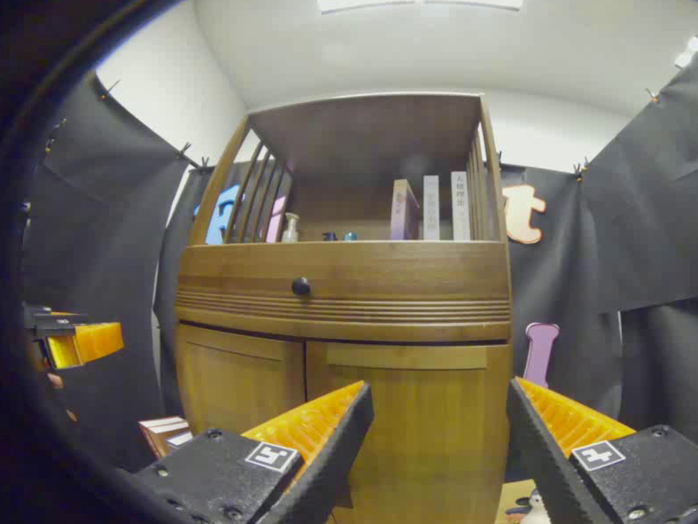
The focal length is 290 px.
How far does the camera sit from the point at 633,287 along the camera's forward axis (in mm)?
537

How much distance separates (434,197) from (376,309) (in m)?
0.430

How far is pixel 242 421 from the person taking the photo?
1.259 feet

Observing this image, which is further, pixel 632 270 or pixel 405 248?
pixel 632 270

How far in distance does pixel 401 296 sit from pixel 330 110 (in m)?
0.616

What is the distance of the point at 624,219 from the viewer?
2.082 ft

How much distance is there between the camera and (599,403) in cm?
56.7

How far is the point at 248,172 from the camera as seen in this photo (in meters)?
0.782

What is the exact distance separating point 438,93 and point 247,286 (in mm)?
649

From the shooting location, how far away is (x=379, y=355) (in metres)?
0.354

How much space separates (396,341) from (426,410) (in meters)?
0.113

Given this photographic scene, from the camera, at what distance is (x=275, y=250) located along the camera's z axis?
0.451 meters

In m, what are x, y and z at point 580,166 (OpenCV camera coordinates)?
(1.140, -0.601, 1.025)

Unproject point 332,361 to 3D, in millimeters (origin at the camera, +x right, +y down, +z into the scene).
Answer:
(-29, 152, 370)

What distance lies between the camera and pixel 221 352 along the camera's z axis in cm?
42.4

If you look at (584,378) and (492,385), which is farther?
(584,378)

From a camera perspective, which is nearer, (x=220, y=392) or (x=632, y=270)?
(x=220, y=392)
